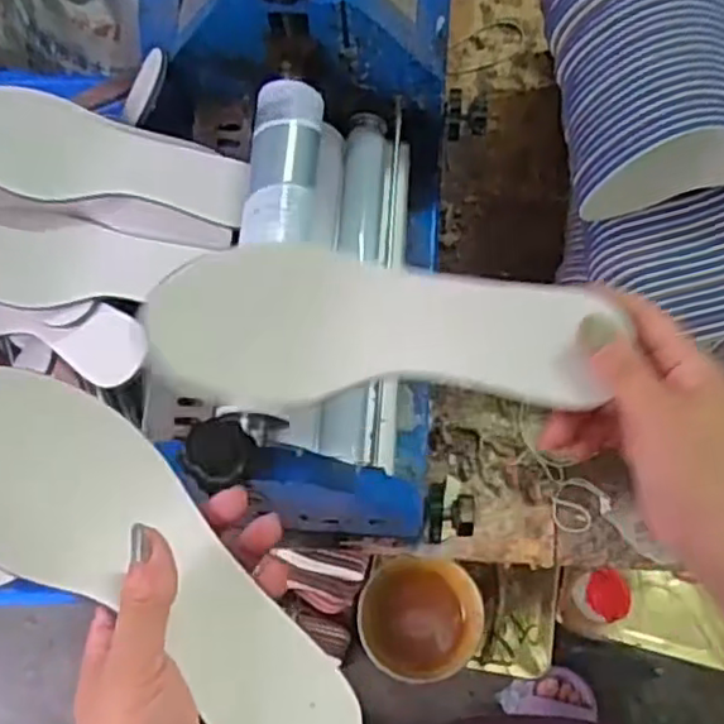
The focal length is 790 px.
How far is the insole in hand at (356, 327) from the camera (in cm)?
40.6
